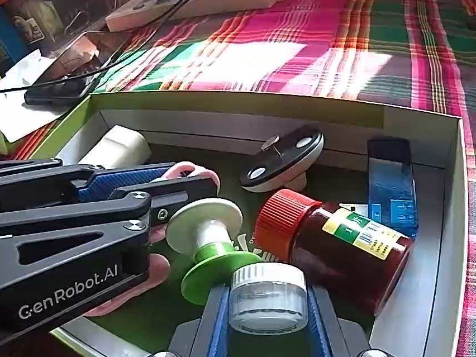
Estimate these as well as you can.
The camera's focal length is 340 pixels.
Q1. If someone looks at this photo as it is, which side, left or right, should they search for the red-capped brown bottle @ 338,247?
A1. Right

Q2. If the green-and-white spool were moved slightly leftward in the frame, would it get farther from the red-capped brown bottle @ 338,247 in the image?
A2. Yes

